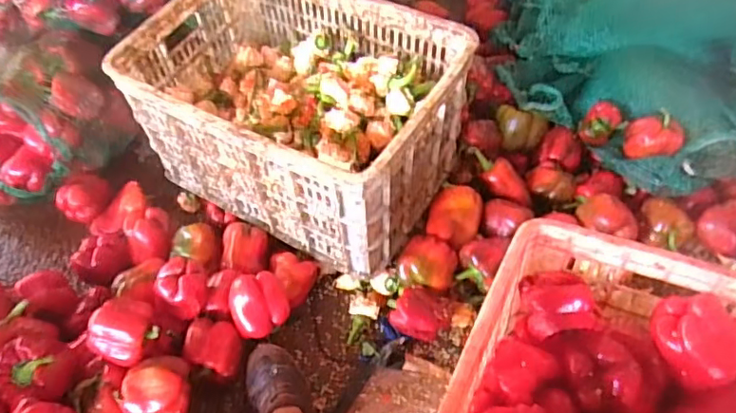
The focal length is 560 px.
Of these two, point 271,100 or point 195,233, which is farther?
point 195,233

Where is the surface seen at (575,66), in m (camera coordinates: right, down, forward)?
(0.436, -0.293, 1.209)

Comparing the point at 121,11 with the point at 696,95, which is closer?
the point at 696,95

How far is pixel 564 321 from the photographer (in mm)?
681

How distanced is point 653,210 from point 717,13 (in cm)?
52.0

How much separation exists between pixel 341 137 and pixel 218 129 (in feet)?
0.598

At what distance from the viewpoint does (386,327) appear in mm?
926

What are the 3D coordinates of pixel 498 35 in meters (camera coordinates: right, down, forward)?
(0.290, -0.382, 1.281)

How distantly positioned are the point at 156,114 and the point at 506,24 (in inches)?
33.55

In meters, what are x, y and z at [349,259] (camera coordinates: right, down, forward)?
(-0.033, 0.090, 0.932)

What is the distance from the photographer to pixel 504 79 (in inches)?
46.54

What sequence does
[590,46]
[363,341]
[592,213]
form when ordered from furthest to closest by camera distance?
1. [590,46]
2. [592,213]
3. [363,341]

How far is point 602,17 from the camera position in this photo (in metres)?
1.246

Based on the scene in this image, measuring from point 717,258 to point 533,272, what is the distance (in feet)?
1.566

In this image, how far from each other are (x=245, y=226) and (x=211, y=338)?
0.211 meters

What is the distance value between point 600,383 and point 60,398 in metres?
0.720

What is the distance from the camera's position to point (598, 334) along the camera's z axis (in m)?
0.662

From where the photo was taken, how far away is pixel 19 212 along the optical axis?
1.136 m

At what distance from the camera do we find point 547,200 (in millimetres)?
1092

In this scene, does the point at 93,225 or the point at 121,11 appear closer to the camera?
the point at 93,225

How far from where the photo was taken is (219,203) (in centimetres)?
105.2

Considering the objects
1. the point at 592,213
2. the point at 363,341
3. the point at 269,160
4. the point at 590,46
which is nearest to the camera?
the point at 269,160

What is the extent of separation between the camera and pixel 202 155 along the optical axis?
94.2cm
